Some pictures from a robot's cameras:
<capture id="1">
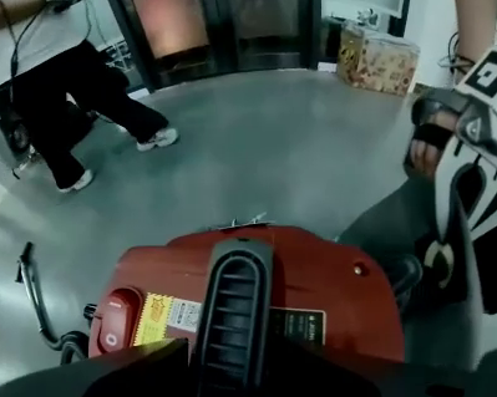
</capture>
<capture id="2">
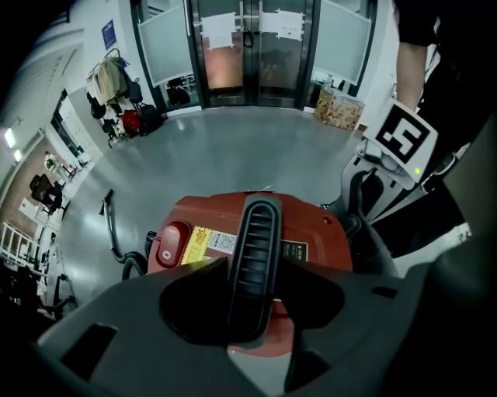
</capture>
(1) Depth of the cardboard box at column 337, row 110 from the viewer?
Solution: Around 114.9 centimetres
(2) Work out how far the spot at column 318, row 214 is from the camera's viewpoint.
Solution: Around 13.7 centimetres
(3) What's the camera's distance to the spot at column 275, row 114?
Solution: Around 138.7 centimetres
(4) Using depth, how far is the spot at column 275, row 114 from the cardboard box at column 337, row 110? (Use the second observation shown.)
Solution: Around 88.1 centimetres
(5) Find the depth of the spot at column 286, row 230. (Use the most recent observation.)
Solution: Around 11.5 centimetres
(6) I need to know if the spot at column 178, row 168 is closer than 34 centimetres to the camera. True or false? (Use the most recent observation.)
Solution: False
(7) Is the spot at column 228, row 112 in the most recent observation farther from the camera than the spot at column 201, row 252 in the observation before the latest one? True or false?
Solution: True
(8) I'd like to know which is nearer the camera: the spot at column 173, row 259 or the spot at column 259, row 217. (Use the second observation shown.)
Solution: The spot at column 259, row 217
